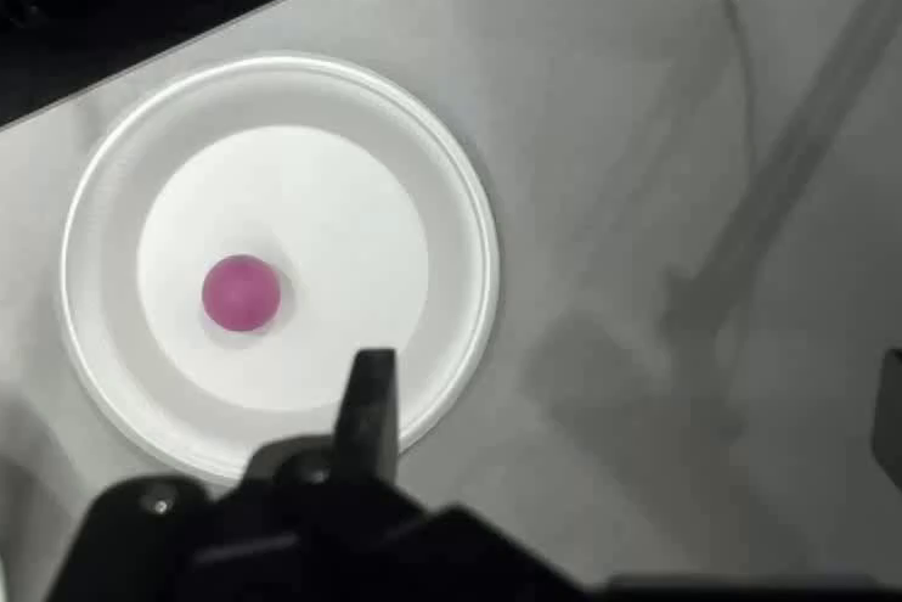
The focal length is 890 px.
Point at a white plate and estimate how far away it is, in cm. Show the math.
Position in the image: (281, 162)
Edge pixels: (60, 307), (491, 219)
Span in pixels = √((491 − 60)² + (307 − 219)²) = 440 px
Real span ≈ 22.0 cm
Depth = focal length × real span / span in pixels = 890 × 22.0 / 440 = 44.5 cm
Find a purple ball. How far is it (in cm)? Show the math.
Position in the image: (243, 281)
Edge pixels: (202, 293), (280, 293)
Span in pixels = 280 − 202 = 78 px
Real span ≈ 3.8 cm
Depth = focal length × real span / span in pixels = 890 × 3.8 / 78 = 43.4 cm
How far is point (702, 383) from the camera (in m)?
0.542
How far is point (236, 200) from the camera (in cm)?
46.6
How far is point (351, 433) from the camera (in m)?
0.127
